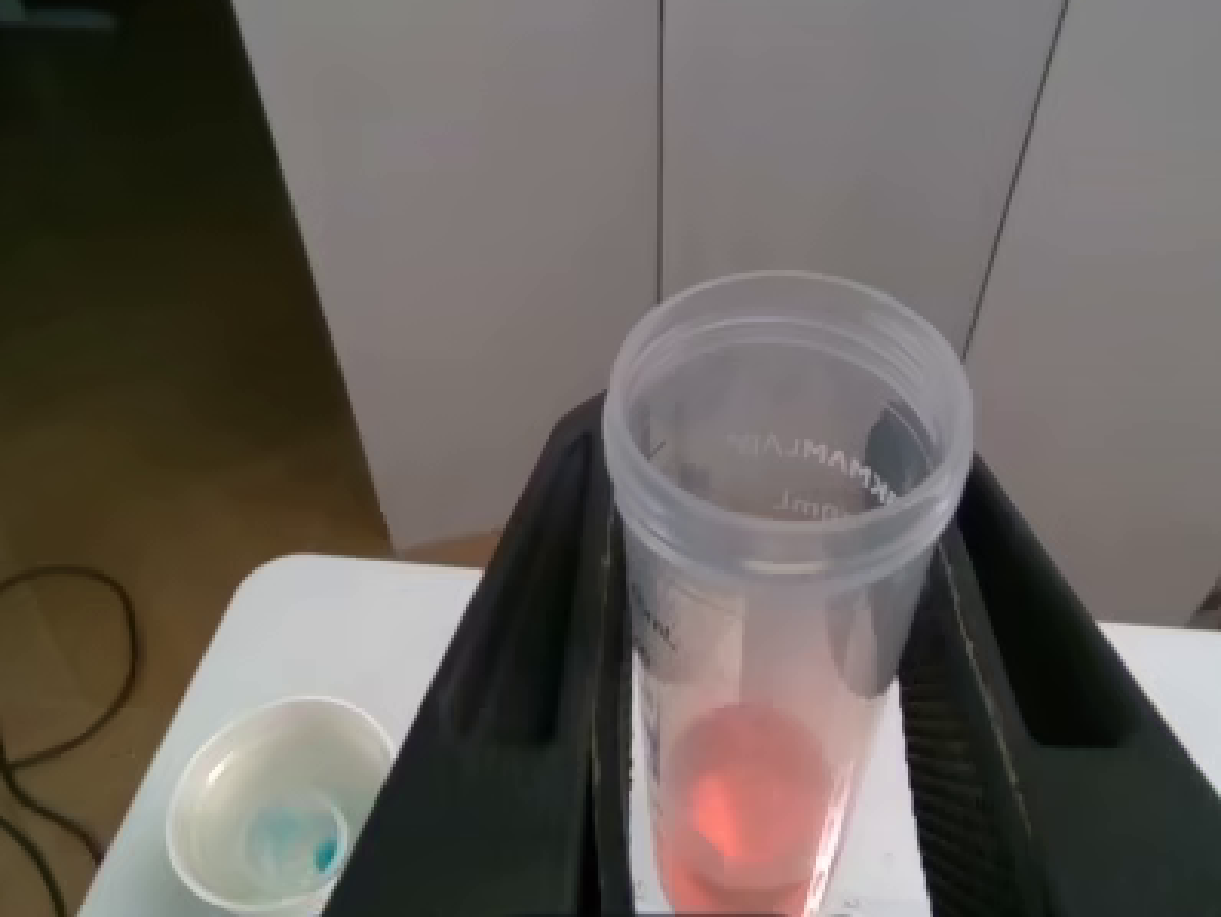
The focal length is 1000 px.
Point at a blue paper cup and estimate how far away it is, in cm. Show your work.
Location: (277, 792)
Opposite edges: (233, 915), (310, 698)
Span in pixels = sqrt((310 - 233)^2 + (915 - 698)^2) = 230 px
Real span ≈ 7.4 cm
Depth = focal length * real span / span in pixels = 1000 * 7.4 / 230 = 32.2 cm
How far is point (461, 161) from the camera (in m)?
1.054
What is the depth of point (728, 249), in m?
1.180
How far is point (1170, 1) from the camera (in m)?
0.872
